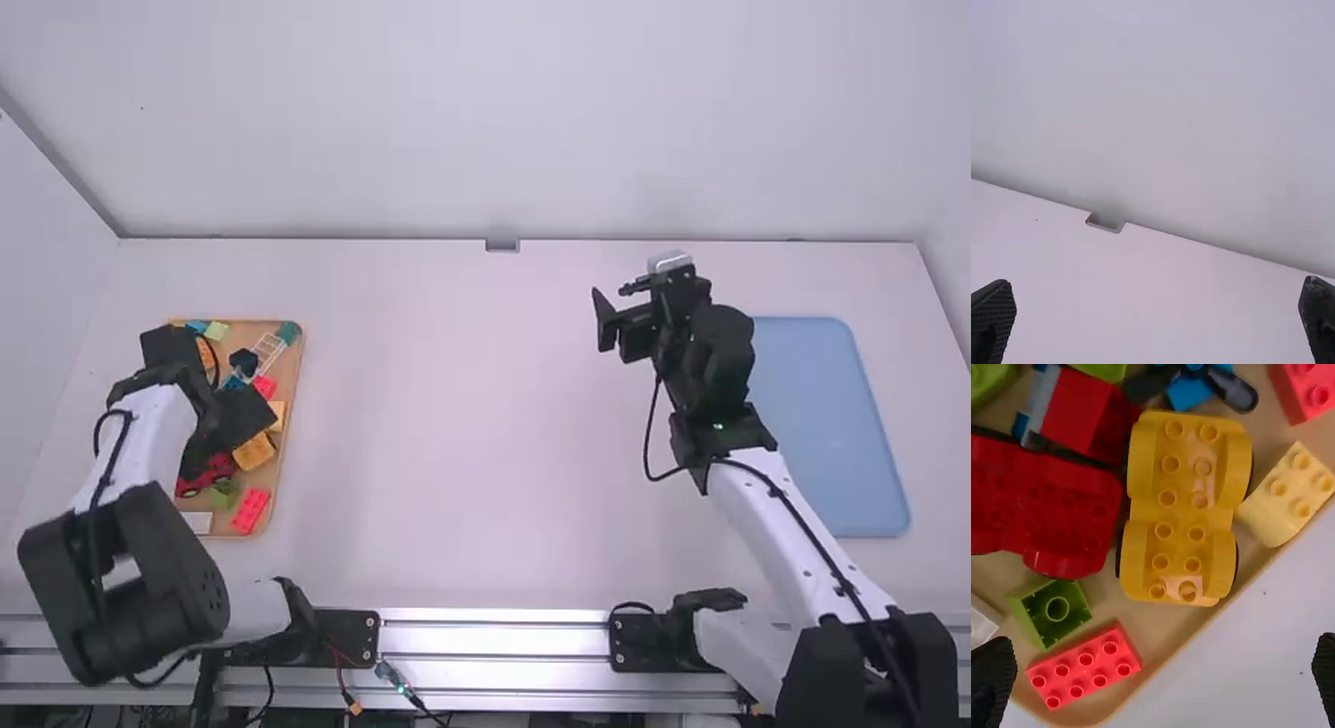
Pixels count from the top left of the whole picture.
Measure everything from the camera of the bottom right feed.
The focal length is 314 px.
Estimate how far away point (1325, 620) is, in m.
0.194
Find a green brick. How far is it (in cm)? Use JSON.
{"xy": [1051, 612], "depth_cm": 17.1}
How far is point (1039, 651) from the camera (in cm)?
19.5
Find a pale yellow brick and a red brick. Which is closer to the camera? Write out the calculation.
Pale yellow brick: at (1292, 497), depth: about 15.3 cm
Red brick: at (1084, 666), depth: about 18.3 cm
Depths: 15.3 < 18.3
Closer to the camera: pale yellow brick
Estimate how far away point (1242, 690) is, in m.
0.205
